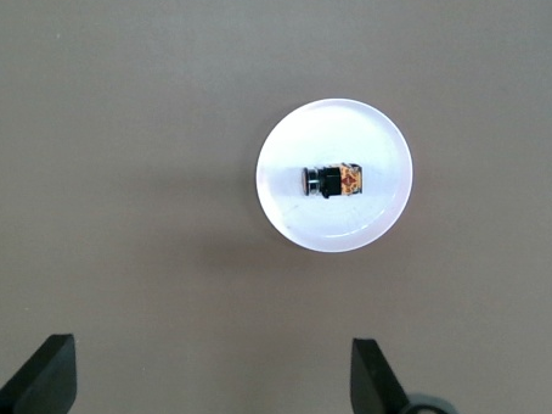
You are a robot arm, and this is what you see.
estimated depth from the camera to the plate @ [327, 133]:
56.3 cm
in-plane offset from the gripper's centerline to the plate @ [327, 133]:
10.9 cm right, 6.7 cm up
